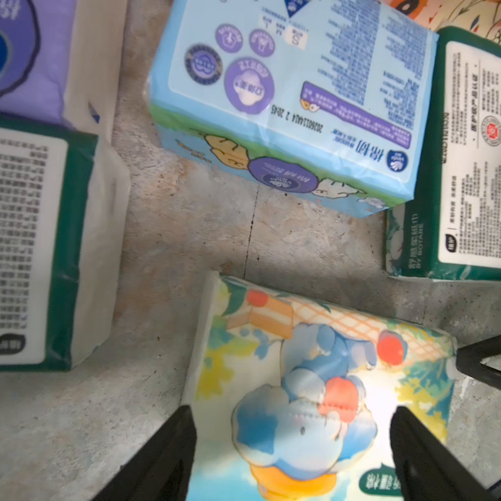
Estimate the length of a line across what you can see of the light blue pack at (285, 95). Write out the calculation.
Physical size ≈ 13.7 cm
Opposite edges: (150, 73), (425, 118)
Size in pixels = sqrt((425 - 150)^2 + (118 - 73)^2) = 279 px
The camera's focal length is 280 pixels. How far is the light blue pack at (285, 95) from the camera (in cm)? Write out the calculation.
Distance from the camera = focal length * physical size / size in pixels = 280 * 13.7 / 279 = 13.7 cm
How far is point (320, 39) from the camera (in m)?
0.14
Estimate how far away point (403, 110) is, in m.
0.15
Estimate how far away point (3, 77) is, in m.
0.10
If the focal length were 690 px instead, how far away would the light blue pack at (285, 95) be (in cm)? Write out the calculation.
Distance from the camera = focal length * physical size / size in pixels = 690 * 13.7 / 279 = 33.9 cm
